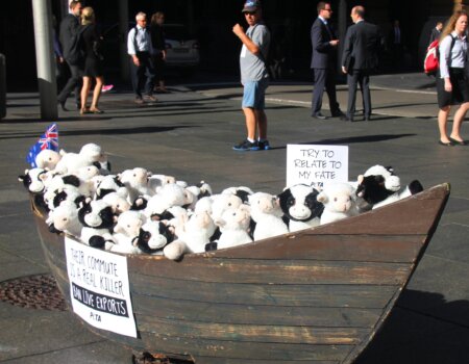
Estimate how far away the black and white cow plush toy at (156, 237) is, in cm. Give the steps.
Edges: (166, 225), (141, 250)
Actual size ≈ 15.2 cm
Apparent size = √((166 - 141)² + (250 - 225)²) = 35 px
Focal length ≈ 850 px
Depth = focal length · actual size / apparent size = 850 · 15.2 / 35 = 369.1 cm
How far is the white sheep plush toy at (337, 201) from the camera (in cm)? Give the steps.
Edges: (332, 182), (332, 222)
Actual size ≈ 16.1 cm
Apparent size = 222 - 182 = 40 px
Depth = focal length · actual size / apparent size = 850 · 16.1 / 40 = 342.1 cm
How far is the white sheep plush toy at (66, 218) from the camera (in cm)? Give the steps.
Edges: (70, 200), (70, 235)
Actual size ≈ 16.0 cm
Apparent size = 235 - 200 = 35 px
Depth = focal length · actual size / apparent size = 850 · 16.0 / 35 = 388.6 cm
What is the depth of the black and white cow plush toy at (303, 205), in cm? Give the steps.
Edges: (294, 184), (308, 228)
Actual size ≈ 19.0 cm
Apparent size = √((308 - 294)² + (228 - 184)²) = 46 px
Depth = focal length · actual size / apparent size = 850 · 19.0 / 46 = 351.1 cm
